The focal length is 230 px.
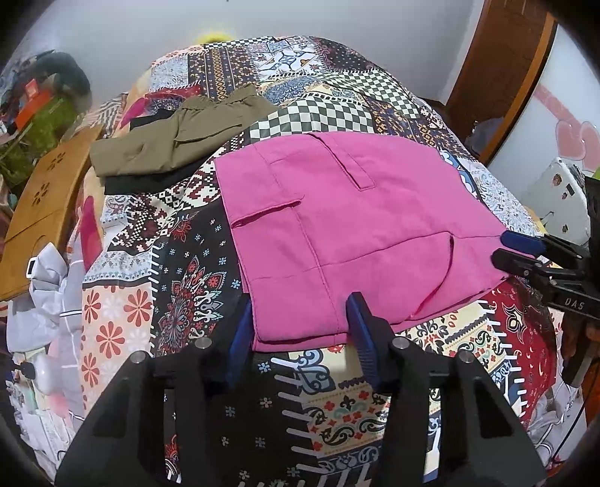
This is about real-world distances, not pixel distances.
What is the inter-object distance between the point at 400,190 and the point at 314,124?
0.181 meters

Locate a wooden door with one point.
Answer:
[503, 67]

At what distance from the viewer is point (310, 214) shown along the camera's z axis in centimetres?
14.7

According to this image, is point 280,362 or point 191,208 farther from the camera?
point 191,208

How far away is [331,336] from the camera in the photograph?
4.45 inches

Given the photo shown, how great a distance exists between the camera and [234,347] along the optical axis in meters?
0.078

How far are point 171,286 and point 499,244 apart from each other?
325 mm

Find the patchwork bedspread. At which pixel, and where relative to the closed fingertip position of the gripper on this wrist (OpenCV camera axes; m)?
(188,292), offset (-0.081, 0.002, 0.018)

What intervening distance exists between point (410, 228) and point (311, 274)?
78mm

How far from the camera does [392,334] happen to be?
8.4 centimetres

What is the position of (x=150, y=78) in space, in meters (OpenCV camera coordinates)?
(-0.433, -0.469, 0.430)

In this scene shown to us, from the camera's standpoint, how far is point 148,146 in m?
0.307

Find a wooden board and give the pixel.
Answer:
(41, 199)

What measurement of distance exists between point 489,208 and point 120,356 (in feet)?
1.831

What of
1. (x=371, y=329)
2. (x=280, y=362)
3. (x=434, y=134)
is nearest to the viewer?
(x=371, y=329)

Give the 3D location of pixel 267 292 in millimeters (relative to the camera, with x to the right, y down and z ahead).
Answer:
(-18, 27, 118)

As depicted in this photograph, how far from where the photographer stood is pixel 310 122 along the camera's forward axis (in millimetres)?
290

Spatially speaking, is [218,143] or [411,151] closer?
[411,151]

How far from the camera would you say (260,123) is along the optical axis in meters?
0.289

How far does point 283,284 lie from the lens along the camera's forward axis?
4.76 inches
